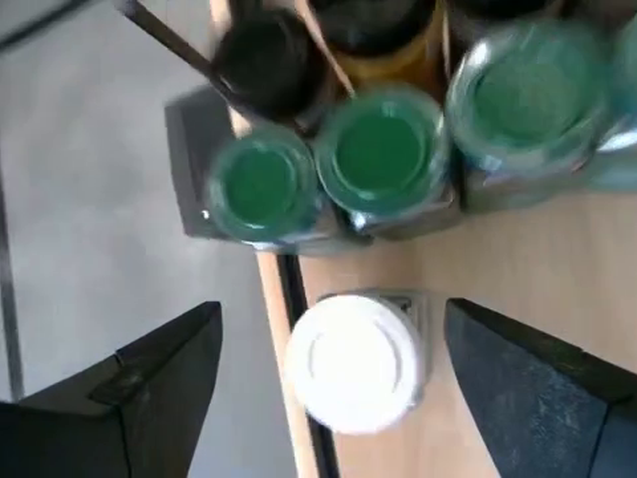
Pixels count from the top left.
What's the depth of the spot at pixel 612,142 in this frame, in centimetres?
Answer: That's 13.9 centimetres.
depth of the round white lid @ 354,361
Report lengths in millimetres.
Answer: I'd estimate 140 millimetres.
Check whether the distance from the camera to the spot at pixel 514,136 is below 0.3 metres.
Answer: Yes
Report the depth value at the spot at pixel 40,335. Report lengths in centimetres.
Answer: About 147.4 centimetres.
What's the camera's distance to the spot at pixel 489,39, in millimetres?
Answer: 134 millimetres, roughly.
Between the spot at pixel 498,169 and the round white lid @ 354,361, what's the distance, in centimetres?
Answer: About 7.7 centimetres, straight-line.
